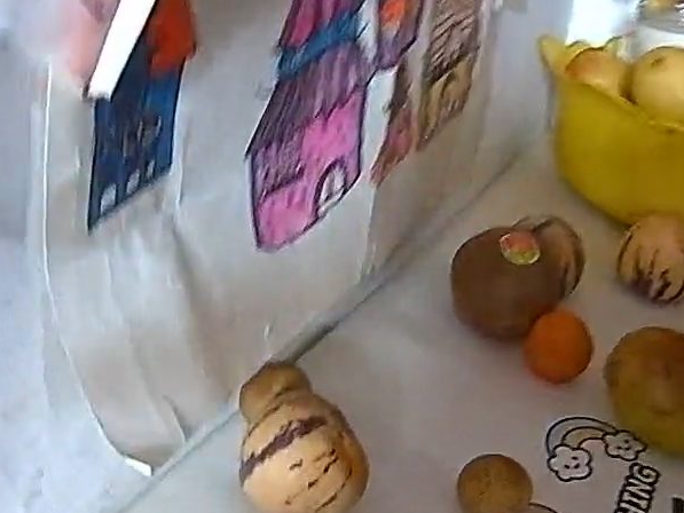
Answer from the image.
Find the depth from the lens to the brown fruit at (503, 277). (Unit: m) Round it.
0.41
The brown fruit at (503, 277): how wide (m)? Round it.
0.06
